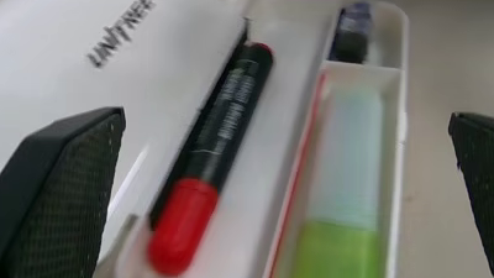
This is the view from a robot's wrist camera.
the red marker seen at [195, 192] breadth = 1.6 cm
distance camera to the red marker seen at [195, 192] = 17.0 cm
